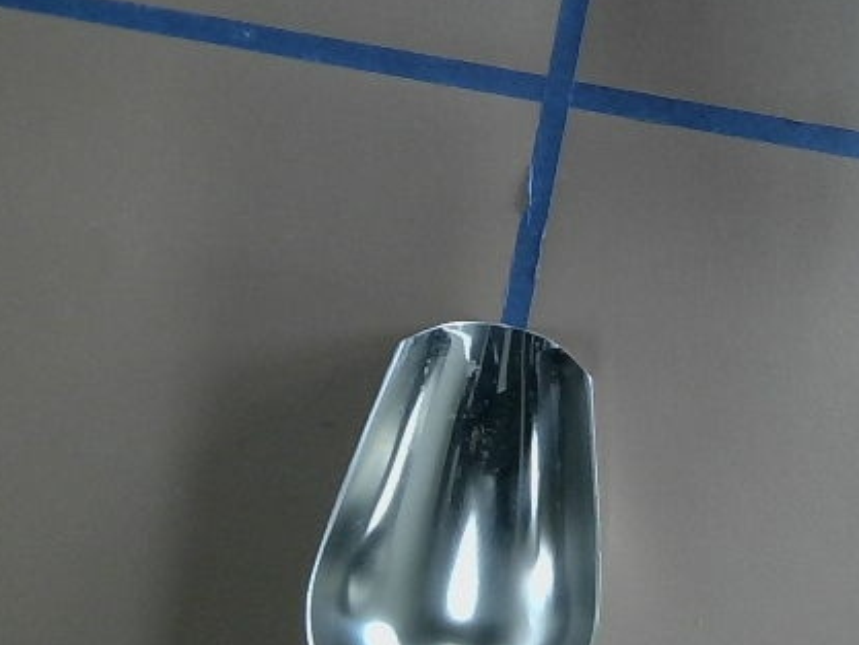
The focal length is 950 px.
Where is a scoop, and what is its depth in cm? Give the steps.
Position in the image: (456, 573)
Edges: (310, 590), (598, 590)
Size in pixels = 598 - 310 = 288 px
True size ≈ 9.9 cm
Depth = focal length * true size / size in pixels = 950 * 9.9 / 288 = 32.7 cm
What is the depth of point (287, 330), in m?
0.36
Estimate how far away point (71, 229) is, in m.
0.36
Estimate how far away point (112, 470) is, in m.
0.36
